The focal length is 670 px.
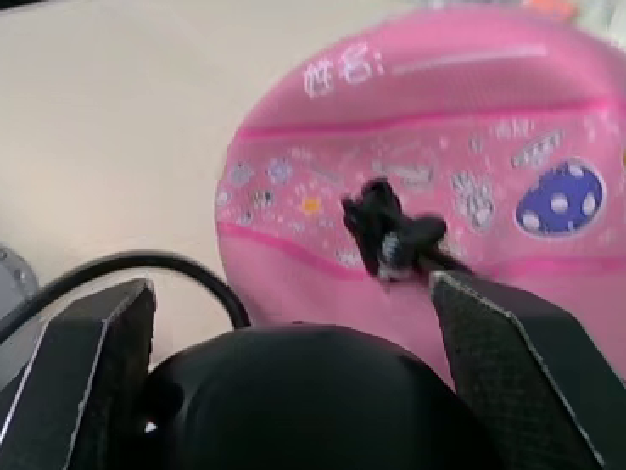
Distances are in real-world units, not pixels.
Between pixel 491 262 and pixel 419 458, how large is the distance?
144mm

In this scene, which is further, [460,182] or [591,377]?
[460,182]

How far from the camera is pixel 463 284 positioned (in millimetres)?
91

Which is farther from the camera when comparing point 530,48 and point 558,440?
point 530,48

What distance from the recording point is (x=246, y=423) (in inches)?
2.79

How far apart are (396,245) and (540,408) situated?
0.144 m

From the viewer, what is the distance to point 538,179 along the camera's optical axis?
209 millimetres

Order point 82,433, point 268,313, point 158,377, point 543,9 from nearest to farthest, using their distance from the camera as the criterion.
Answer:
point 82,433 → point 158,377 → point 268,313 → point 543,9

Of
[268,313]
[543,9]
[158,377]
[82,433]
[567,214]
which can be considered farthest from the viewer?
[543,9]

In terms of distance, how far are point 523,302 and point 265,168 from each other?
199 mm

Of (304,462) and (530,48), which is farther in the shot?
(530,48)

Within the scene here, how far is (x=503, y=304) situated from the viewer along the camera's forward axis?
8.0cm

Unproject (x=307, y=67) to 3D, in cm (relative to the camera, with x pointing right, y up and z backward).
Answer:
(-0.2, 6.5, -26.1)

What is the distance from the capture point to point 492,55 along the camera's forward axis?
22.3 cm

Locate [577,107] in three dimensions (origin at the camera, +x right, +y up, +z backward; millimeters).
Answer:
(79, 38, -212)

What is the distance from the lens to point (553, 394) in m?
0.067

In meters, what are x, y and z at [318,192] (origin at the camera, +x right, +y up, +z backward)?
(0.002, 0.016, -0.264)

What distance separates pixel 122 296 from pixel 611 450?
0.058 meters

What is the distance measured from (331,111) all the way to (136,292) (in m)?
0.178

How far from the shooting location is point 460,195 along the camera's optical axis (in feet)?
0.729

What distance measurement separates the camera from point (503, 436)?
78mm

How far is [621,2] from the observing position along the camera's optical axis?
0.550 m

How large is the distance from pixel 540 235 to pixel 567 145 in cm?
2.8
